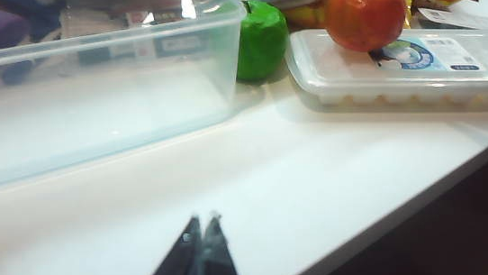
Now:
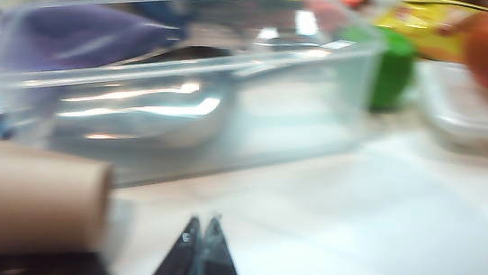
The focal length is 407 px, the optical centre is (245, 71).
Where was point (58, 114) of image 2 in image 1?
out of view
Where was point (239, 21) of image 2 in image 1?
[113, 5]
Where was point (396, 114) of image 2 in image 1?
[273, 83]
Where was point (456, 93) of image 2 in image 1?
[322, 57]
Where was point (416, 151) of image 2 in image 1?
[289, 115]
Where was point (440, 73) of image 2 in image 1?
[309, 40]
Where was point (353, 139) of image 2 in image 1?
[231, 110]
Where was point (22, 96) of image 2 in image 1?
out of view
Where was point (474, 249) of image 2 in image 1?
[335, 196]
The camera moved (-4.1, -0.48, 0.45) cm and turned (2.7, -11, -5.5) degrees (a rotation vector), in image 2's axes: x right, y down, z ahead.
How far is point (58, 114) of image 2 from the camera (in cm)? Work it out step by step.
Same point in image 1: out of view, so can't triangulate
Depth ≈ 27.0 cm
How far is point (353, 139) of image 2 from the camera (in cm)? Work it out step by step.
Same point in image 1: (231, 110)
Lens distortion: small
With the camera's turn undone = (231, 110) rotated by (-2.7, 11, 5.5) degrees = (305, 132)
Disparity in x = 305 - 353 = -48 px
Pixels from centre = 305 - 245 = 60 px
Depth = (focal length * move right - pixels from centre * move ahead) / disparity = (407 * (-4.1) - 60 * 0.45) / (-48) = (-1668.7 - 27) / (-48) = -1695.7 / (-48) = 35.3 cm
